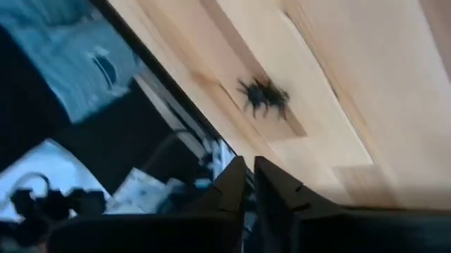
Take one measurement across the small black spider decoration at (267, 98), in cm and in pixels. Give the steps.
Real size ≈ 3.4 cm
Endpoints: (247, 97), (289, 100)
Apparent size = sqrt((289 - 247)^2 + (100 - 97)^2) = 42 px
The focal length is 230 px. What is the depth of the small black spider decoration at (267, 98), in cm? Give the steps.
Depth = focal length * real size / apparent size = 230 * 3.4 / 42 = 18.6 cm
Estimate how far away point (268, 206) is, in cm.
7.8
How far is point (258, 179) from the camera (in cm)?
9.1
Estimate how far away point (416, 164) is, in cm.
14.6
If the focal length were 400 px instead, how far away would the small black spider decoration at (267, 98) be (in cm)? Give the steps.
Depth = focal length * real size / apparent size = 400 * 3.4 / 42 = 32.4 cm
